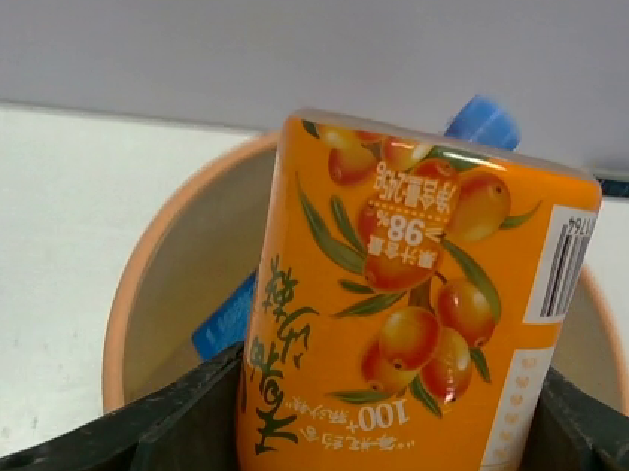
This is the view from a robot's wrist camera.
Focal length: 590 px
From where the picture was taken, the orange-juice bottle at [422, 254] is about 9 centimetres away.
